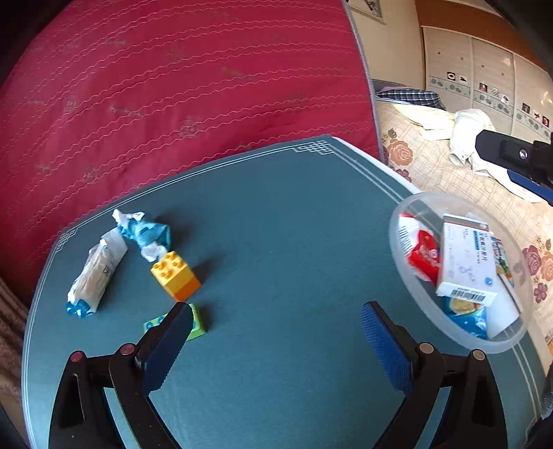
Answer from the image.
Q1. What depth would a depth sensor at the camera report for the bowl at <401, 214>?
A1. 203 mm

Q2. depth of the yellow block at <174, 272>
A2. 184 mm

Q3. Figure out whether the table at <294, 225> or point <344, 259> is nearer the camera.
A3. point <344, 259>

